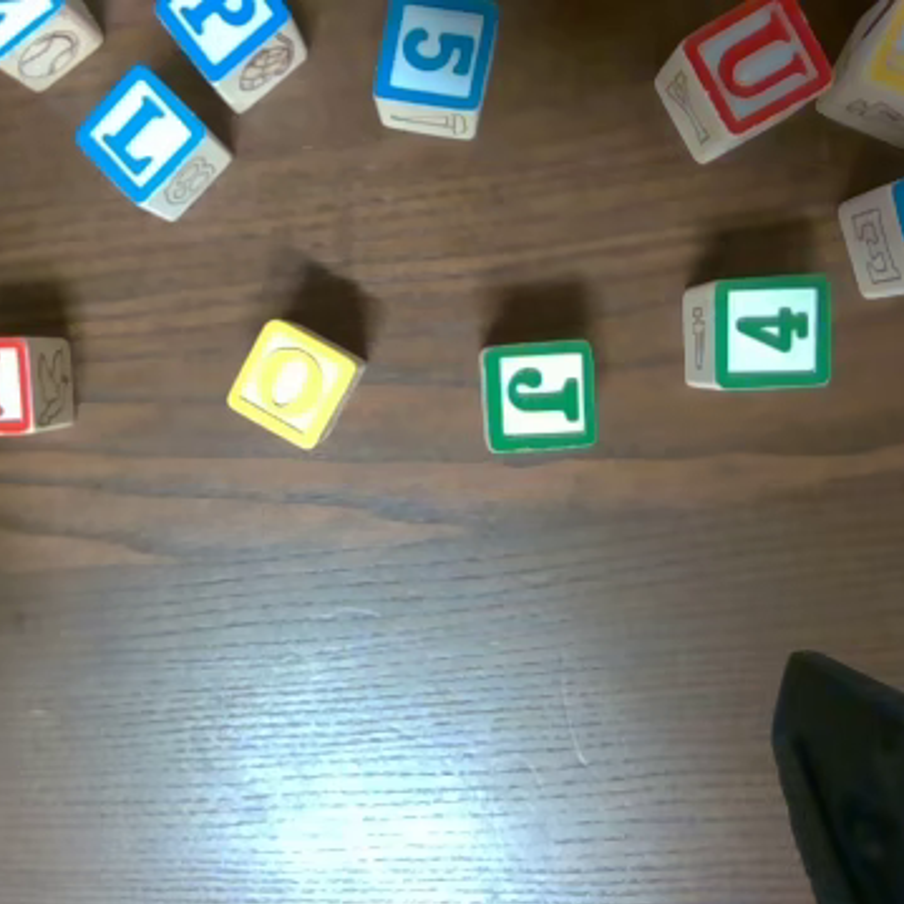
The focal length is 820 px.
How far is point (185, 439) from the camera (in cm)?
27.6
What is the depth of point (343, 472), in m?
0.27
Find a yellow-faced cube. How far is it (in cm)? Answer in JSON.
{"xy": [300, 373], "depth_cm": 23.7}
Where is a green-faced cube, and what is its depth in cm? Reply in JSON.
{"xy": [759, 326], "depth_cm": 21.8}
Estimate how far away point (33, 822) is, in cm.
30.0
